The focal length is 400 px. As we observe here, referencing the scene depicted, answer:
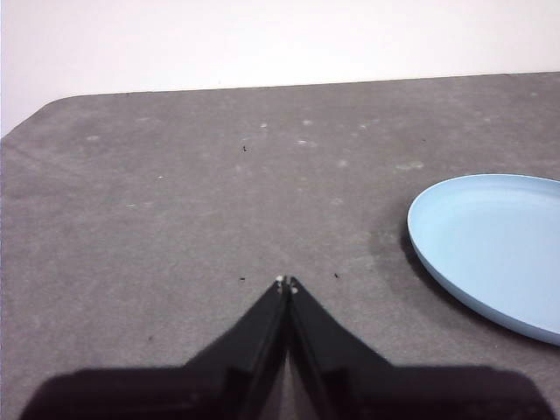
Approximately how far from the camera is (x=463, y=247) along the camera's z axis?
325 millimetres

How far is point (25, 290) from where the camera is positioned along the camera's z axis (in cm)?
29.9

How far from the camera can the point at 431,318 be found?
0.267m

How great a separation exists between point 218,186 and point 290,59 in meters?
0.398

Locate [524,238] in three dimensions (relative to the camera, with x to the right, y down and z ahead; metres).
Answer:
(0.197, 0.023, 0.332)

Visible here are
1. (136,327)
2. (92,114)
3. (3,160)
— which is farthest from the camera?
(92,114)

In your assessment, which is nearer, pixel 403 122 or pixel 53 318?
pixel 53 318

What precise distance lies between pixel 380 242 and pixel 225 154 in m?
0.243

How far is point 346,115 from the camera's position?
605mm

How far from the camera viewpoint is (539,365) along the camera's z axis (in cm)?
23.6

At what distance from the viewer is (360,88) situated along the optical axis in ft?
2.350

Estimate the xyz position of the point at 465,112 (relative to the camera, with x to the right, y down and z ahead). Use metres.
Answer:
(0.269, -0.147, 0.599)

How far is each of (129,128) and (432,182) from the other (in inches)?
16.63

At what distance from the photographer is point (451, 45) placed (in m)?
0.740

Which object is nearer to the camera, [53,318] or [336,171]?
[53,318]

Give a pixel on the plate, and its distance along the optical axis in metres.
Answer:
(494,249), 0.321 metres

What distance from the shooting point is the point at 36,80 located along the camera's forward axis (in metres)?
0.699

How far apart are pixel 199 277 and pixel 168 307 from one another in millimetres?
34
